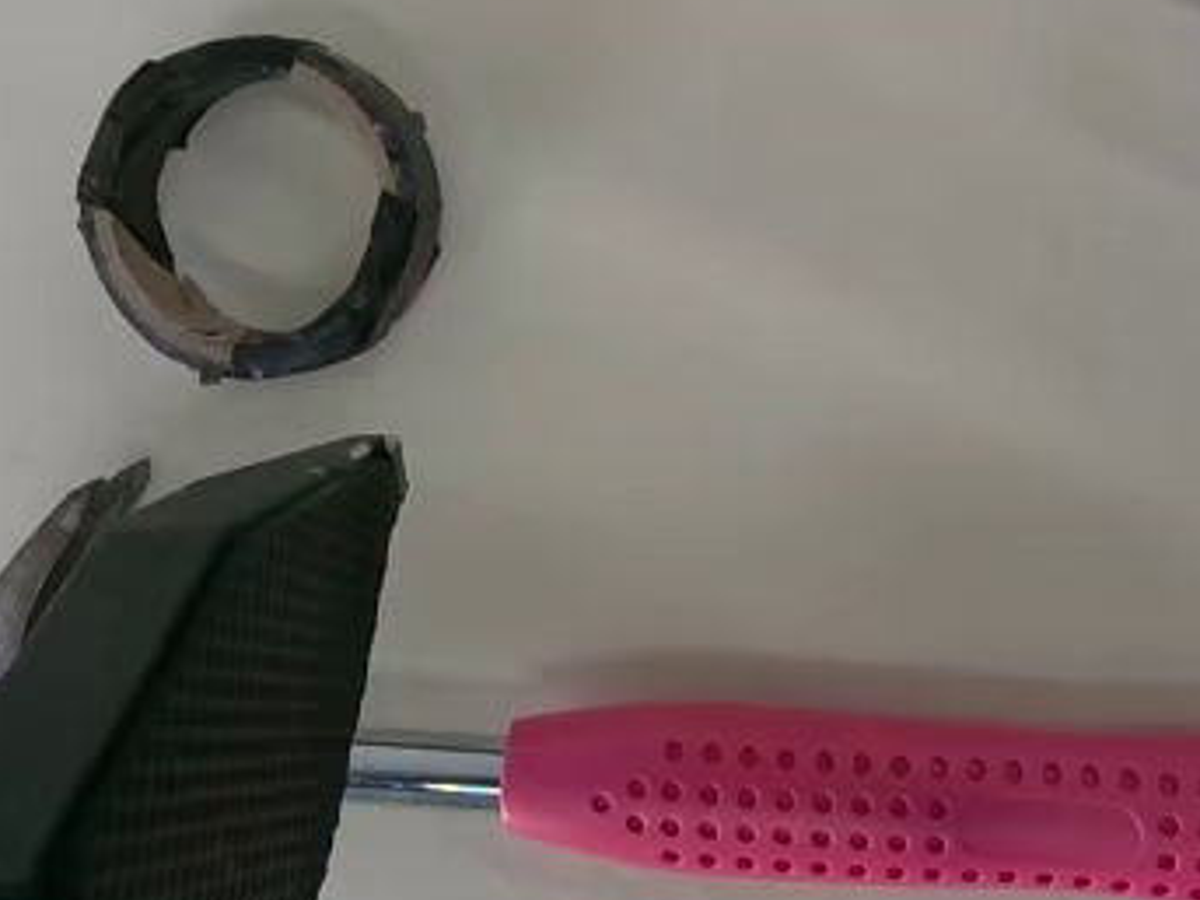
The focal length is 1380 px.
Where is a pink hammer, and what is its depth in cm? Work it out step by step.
Location: (911, 814)
Edges: (892, 887), (905, 719)
Size in pixels = sqrt((905 - 892)**2 + (887 - 719)**2) = 169 px
Real size ~ 2.2 cm
Depth = focal length * real size / size in pixels = 1380 * 2.2 / 169 = 18.0 cm
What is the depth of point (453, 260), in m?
0.18
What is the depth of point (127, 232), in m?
0.18
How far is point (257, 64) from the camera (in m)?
0.17
